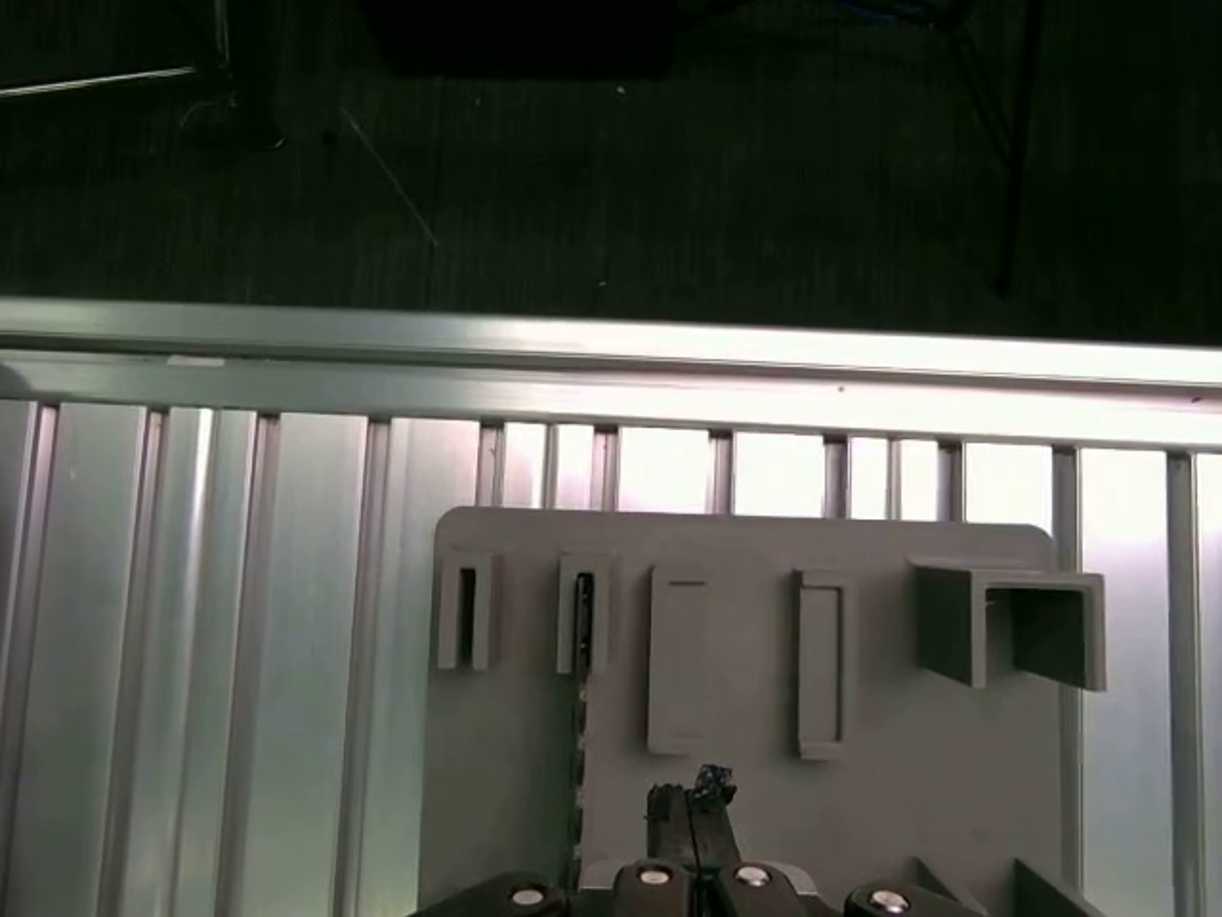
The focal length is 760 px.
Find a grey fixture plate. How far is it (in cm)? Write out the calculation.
Pixel: (760, 644)
Endpoints: (428, 705), (1059, 726)
Size in pixels = √((1059 − 428)² + (726 − 705)²) = 631 px
Physical size ≈ 20.9 cm
Depth = focal length × physical size ÷ size in pixels = 760 × 20.9 ÷ 631 = 25.2 cm
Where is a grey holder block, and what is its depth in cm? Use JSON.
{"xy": [974, 610], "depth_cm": 21.2}
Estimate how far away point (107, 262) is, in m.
1.096
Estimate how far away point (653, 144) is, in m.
1.106
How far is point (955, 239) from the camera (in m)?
1.081
